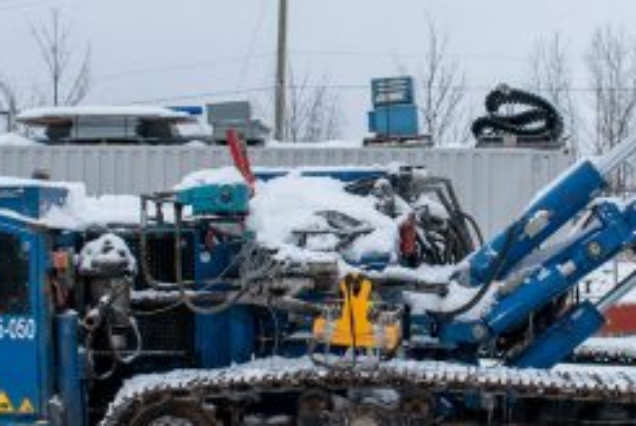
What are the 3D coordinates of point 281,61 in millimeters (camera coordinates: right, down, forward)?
(-863, -3656, 31538)

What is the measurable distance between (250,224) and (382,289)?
2.67ft

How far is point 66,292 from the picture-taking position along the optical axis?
7.31 m

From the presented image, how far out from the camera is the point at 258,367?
6.85 meters

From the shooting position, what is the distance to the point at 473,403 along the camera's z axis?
6723 millimetres

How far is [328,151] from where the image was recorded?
61.9ft

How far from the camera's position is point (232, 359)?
7545mm

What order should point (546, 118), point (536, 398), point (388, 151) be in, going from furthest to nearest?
1. point (388, 151)
2. point (546, 118)
3. point (536, 398)

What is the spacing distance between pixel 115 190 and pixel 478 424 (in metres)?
13.2

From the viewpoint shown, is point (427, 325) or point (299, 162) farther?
point (299, 162)

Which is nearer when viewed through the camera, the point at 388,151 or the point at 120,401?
the point at 120,401

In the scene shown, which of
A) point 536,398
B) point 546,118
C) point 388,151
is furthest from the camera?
point 388,151

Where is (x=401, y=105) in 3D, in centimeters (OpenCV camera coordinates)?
(105, -137, 1651)

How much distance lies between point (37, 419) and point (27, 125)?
1532cm

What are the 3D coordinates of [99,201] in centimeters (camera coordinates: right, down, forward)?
(-132, -7, 811)

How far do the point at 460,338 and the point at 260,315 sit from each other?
3.79 ft

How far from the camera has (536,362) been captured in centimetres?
727

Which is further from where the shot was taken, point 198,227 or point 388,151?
point 388,151

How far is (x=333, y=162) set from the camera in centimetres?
1853

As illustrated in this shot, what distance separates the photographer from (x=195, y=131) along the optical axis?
1798 centimetres

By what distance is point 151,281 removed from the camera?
24.5 ft

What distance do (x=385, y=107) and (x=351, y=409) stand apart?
33.7ft

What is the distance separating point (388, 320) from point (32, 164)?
45.0 ft
